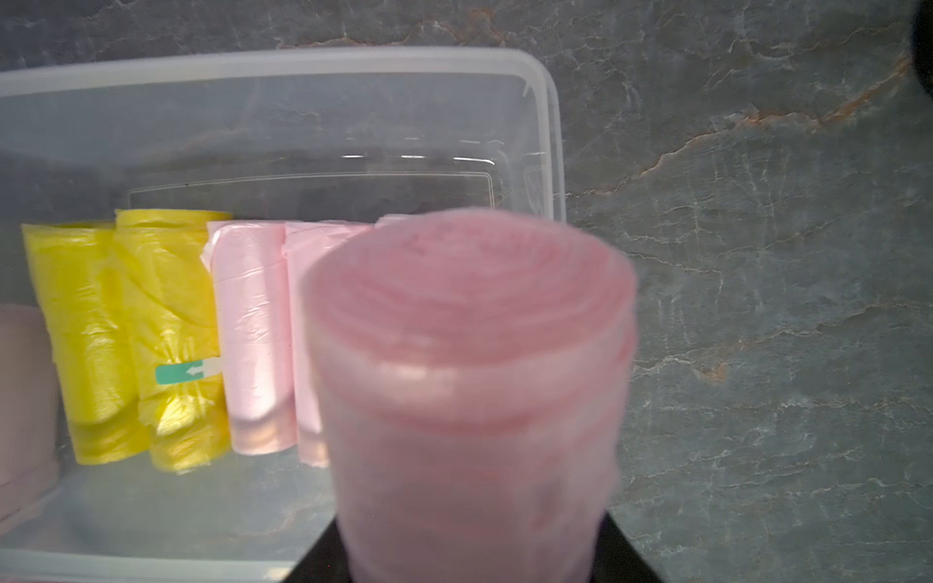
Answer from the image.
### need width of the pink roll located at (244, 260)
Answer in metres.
0.039 m

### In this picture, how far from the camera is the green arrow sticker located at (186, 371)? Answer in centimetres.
17.5 cm

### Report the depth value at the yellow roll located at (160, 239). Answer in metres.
0.168 m

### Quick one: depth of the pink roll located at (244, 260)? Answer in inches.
6.6 in

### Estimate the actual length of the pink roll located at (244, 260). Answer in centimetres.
12.1 cm

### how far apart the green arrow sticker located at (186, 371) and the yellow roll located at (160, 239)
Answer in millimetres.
66 mm

